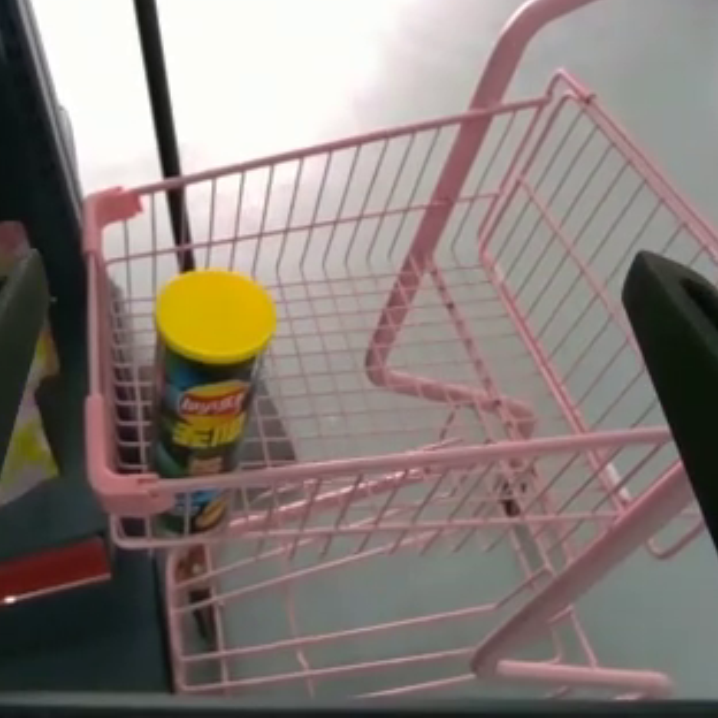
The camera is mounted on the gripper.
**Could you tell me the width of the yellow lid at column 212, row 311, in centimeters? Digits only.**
6.6

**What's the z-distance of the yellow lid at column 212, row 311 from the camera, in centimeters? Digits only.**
42.0

